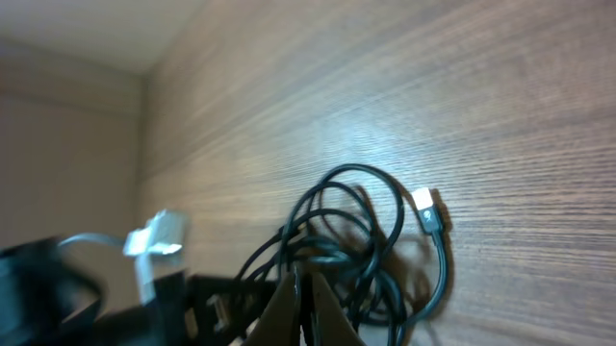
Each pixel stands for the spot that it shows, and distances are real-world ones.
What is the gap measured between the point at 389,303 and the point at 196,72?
1.581ft

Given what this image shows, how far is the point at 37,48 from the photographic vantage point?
2.108 ft

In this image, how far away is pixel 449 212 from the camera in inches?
8.51

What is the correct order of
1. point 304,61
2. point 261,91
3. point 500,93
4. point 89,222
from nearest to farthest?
point 500,93 < point 304,61 < point 261,91 < point 89,222

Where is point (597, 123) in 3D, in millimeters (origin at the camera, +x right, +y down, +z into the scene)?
(155, -26, 164)

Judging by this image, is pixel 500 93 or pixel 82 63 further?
pixel 82 63

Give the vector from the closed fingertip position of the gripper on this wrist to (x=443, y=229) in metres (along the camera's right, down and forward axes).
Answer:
(0.097, 0.005, 0.122)

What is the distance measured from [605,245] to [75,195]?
0.822 metres

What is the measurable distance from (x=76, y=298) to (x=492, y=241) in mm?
293

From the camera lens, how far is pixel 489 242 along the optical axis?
197mm

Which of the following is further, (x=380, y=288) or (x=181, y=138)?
(x=181, y=138)

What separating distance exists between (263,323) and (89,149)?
2.592 ft

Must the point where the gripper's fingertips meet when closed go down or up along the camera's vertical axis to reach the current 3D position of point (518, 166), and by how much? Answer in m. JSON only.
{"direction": "up", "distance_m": 0.038}

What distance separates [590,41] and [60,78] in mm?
854

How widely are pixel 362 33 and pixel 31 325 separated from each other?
0.332 meters

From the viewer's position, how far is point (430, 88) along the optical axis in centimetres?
23.2

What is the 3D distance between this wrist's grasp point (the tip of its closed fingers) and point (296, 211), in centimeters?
22.1

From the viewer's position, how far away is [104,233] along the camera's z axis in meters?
0.693

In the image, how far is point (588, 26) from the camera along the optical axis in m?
0.169

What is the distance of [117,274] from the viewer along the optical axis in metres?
0.705

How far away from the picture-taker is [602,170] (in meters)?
0.161

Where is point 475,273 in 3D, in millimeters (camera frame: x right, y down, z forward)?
(111, 66, 201)

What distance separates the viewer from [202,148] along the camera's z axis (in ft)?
1.645

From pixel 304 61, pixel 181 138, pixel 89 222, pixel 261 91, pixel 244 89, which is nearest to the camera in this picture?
pixel 304 61

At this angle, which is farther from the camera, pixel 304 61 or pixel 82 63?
pixel 82 63

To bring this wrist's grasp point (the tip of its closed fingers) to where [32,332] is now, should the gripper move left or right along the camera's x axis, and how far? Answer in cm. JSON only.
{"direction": "left", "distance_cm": 17.6}

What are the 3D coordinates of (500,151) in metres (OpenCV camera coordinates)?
(0.124, -0.013, 0.196)
